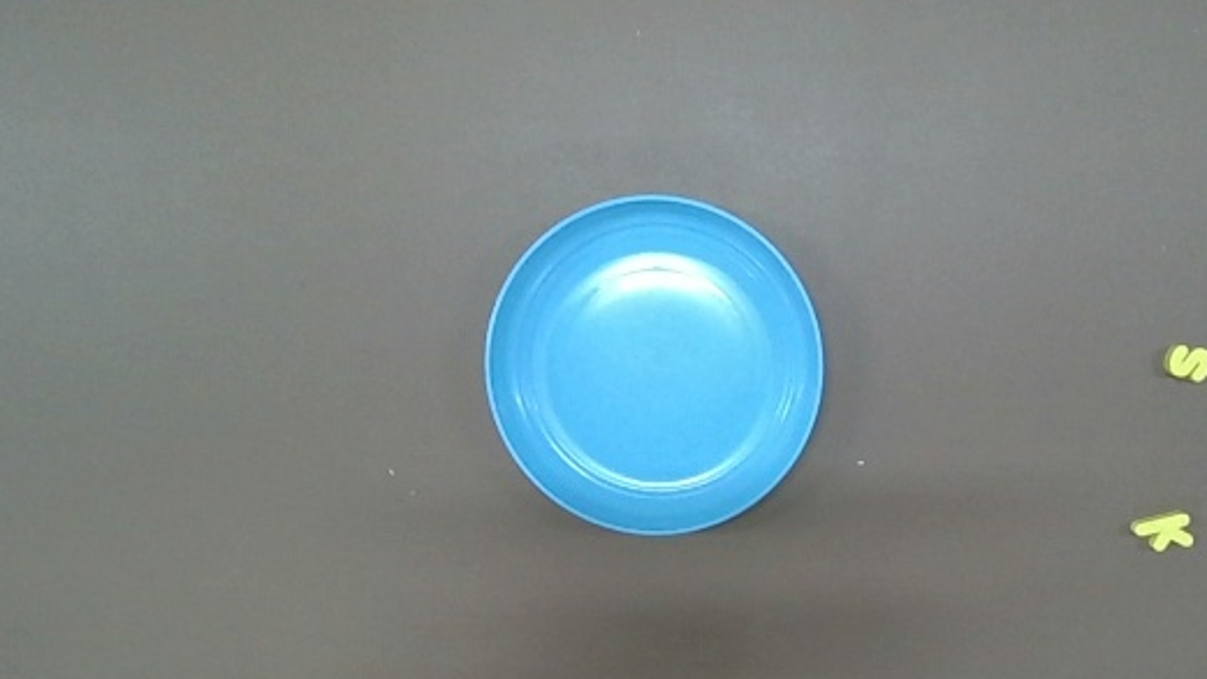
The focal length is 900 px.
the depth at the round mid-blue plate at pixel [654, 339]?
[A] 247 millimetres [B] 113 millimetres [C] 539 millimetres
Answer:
C
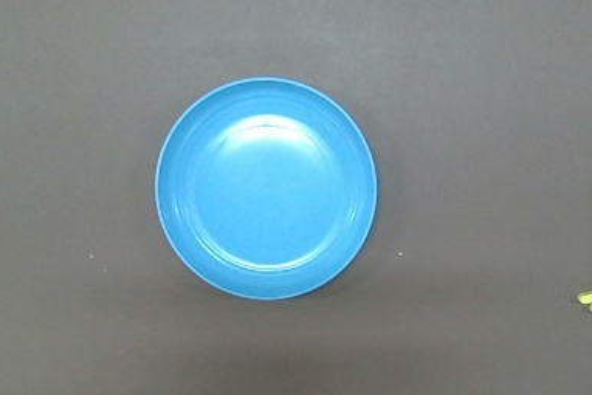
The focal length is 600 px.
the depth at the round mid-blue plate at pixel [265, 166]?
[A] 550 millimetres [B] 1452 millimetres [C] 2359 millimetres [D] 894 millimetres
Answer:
A
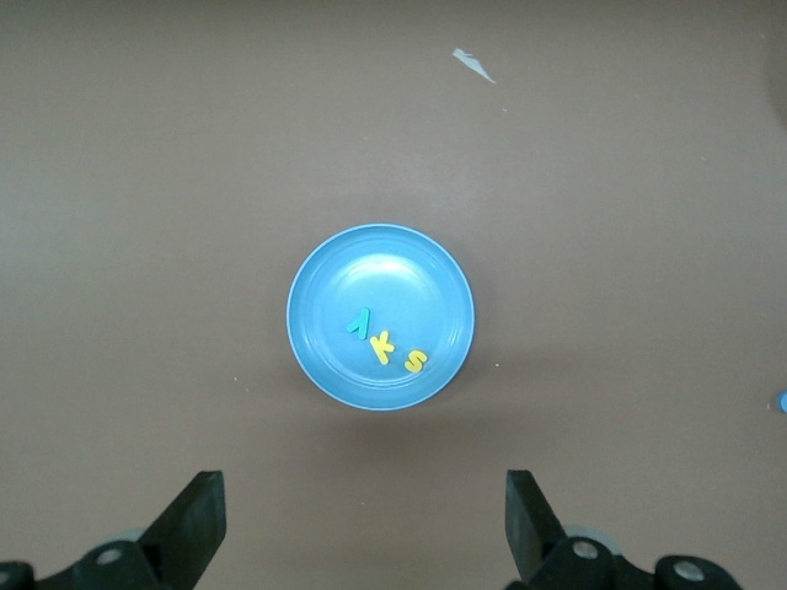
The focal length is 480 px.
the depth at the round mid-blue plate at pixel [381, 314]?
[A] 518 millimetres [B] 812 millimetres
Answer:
A
